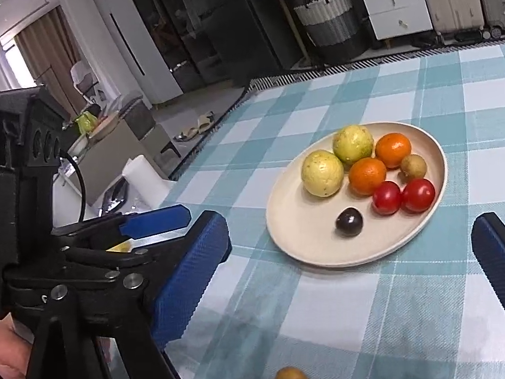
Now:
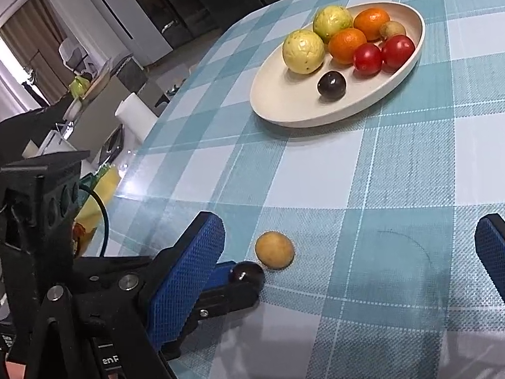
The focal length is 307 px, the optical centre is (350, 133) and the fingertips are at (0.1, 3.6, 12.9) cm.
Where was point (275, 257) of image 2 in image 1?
out of view
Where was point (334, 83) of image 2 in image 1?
[352, 222]
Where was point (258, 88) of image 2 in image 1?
[275, 207]
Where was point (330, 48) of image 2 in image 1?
[350, 175]
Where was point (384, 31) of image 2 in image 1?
[405, 166]
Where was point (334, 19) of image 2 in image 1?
[355, 143]
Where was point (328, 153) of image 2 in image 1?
[343, 293]
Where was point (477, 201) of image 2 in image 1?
[476, 357]
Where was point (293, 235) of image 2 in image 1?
[309, 368]
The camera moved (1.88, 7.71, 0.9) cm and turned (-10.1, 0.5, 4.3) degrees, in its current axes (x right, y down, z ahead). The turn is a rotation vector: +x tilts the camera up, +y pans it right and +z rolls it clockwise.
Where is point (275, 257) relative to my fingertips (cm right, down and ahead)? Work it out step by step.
Match in image 1: out of view, so can't triangulate
Estimated depth ≈ 18.1 cm
Right of the camera ≈ -4.8 cm
Down from the camera ≈ 7.9 cm
Offset = (right, down, depth) − fingertips = (-4.8, 7.9, 18.1) − (0.1, 3.6, 12.9) = (-4.9, 4.3, 5.2) cm
Is that point where the fingertips would close? no
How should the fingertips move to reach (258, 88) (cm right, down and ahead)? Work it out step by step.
Match in image 1: (275, 207)
Lens distortion: too large to triangulate
Estimated depth ≈ 32.7 cm
Right of the camera ≈ -10.1 cm
Down from the camera ≈ -5.0 cm
Offset = (right, down, depth) − fingertips = (-10.1, -5.0, 32.7) − (0.1, 3.6, 12.9) = (-10.2, -8.6, 19.8) cm
Is that point where the fingertips would close? no
